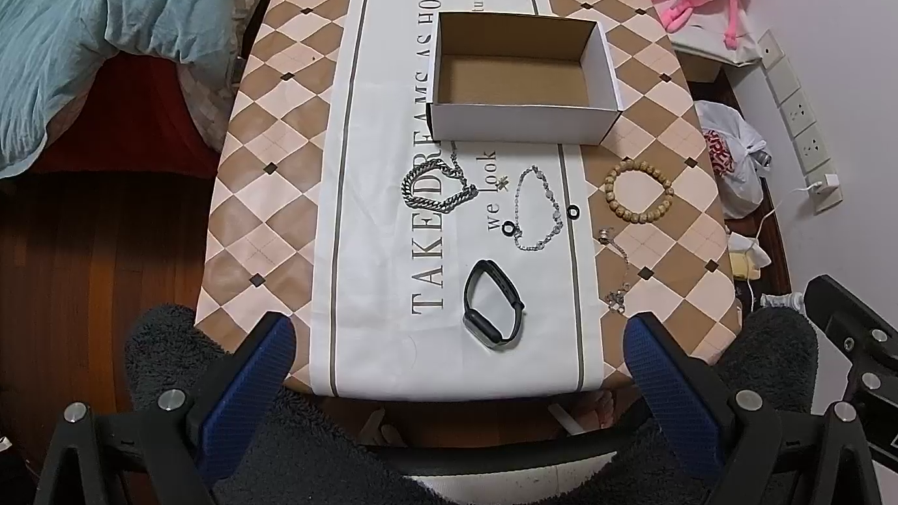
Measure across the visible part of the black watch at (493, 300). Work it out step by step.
Real size ~ 7.7 cm
Edge pixels: (492, 348), (494, 262)
Size in pixels = sqrt((494 - 492)**2 + (348 - 262)**2) = 86 px
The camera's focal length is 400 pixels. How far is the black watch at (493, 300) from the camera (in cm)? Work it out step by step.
Distance from the camera = focal length * real size / size in pixels = 400 * 7.7 / 86 = 35.8 cm
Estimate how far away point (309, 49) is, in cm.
45.1
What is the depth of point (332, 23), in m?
0.466
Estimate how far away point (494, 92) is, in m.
0.425
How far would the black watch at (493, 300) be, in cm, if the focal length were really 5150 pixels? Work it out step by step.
Distance from the camera = focal length * real size / size in pixels = 5150 * 7.7 / 86 = 461.1 cm
